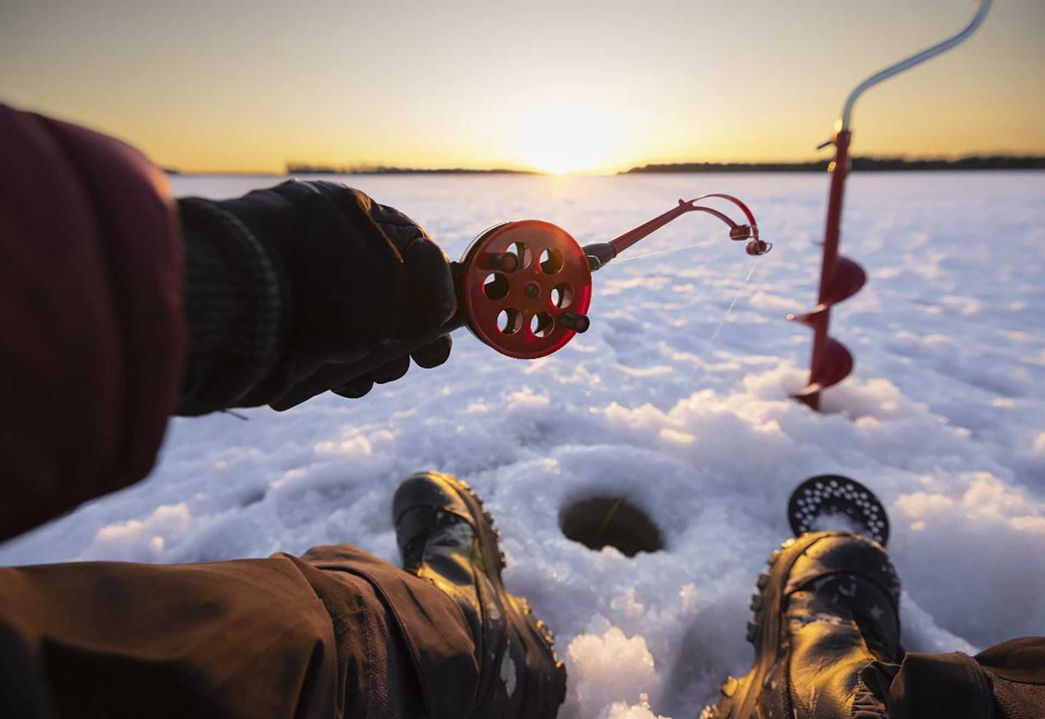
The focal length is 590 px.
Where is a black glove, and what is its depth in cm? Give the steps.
Pixel: (304, 292)
Endpoints: (185, 312), (448, 267)
Apparent size = sqrt((448 - 185)**2 + (312 - 267)**2) = 267 px
Physical size ~ 15.3 cm
Depth = focal length * physical size / apparent size = 590 * 15.3 / 267 = 33.8 cm
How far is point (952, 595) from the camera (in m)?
0.703
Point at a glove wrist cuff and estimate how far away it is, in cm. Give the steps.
Pixel: (226, 308)
Endpoints: (217, 202), (230, 404)
Apparent size = sqrt((230 - 217)**2 + (404 - 202)**2) = 202 px
Physical size ~ 10.5 cm
Depth = focal length * physical size / apparent size = 590 * 10.5 / 202 = 30.7 cm
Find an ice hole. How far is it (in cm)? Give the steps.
Pixel: (610, 526)
Endpoints: (561, 514), (663, 541)
Apparent size = sqrt((663 - 561)**2 + (541 - 514)**2) = 106 px
Physical size ~ 15.4 cm
Depth = focal length * physical size / apparent size = 590 * 15.4 / 106 = 85.7 cm
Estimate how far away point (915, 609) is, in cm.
68.5
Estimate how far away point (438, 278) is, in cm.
38.3
